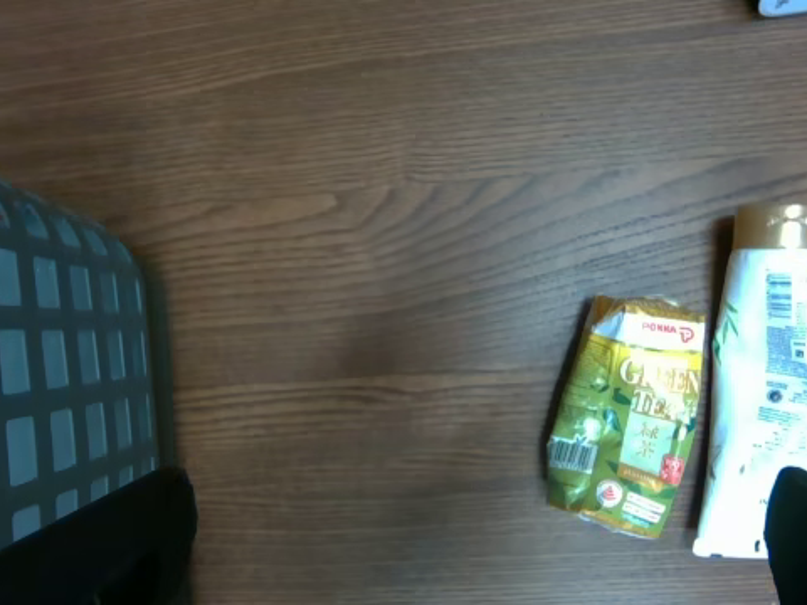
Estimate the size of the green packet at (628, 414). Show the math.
Physical span ≈ 12.8 cm
Edges: (595, 521), (664, 301)
Span in pixels = √((664 − 595)² + (521 − 301)²) = 231 px
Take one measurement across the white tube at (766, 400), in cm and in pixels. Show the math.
Physical span ≈ 20.5 cm
Edges: (751, 557), (785, 205)
Span in pixels = √((785 − 751)² + (557 − 205)²) = 354 px
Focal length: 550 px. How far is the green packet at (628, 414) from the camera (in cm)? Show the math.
Distance = focal length × physical span ÷ span in pixels = 550 × 12.8 ÷ 231 = 30.5 cm
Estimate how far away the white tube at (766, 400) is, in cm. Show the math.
Distance = focal length × physical span ÷ span in pixels = 550 × 20.5 ÷ 354 = 31.9 cm
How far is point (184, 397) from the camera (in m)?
0.364
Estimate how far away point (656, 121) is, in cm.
35.6
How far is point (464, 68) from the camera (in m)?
0.365
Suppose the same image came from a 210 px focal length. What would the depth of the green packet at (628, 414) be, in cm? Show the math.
Distance = focal length × physical span ÷ span in pixels = 210 × 12.8 ÷ 231 = 11.6 cm
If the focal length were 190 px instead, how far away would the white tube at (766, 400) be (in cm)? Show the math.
Distance = focal length × physical span ÷ span in pixels = 190 × 20.5 ÷ 354 = 11.0 cm
